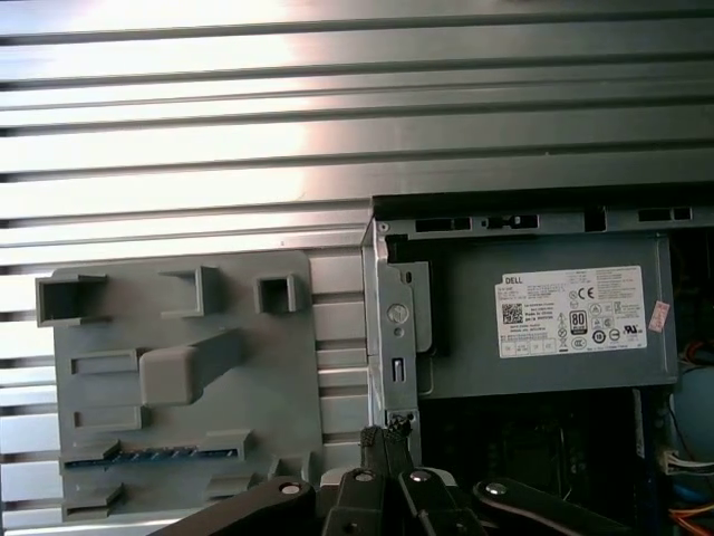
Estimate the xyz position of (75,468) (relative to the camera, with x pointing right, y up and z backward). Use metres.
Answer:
(-0.220, -0.153, -0.343)

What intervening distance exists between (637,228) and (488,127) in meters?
0.201

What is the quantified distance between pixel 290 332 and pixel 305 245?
2.95 inches

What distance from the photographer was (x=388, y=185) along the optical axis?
383 millimetres

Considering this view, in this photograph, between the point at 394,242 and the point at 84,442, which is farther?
the point at 84,442

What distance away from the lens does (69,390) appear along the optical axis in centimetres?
36.6

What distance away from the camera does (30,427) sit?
1.219ft

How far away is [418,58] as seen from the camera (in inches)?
15.21

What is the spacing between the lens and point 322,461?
0.373 meters

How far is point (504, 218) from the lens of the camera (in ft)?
0.706

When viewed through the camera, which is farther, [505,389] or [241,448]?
[241,448]

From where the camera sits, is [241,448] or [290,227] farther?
[290,227]

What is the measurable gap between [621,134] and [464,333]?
29.0cm

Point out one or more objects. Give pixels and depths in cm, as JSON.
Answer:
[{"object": "grey holder", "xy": [285, 381], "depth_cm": 37.1}]

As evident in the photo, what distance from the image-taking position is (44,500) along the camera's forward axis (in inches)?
14.56

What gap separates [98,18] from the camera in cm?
38.2

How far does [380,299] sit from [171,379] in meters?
0.119

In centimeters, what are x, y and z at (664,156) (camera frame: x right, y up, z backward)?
(27.5, 10.4, -38.9)
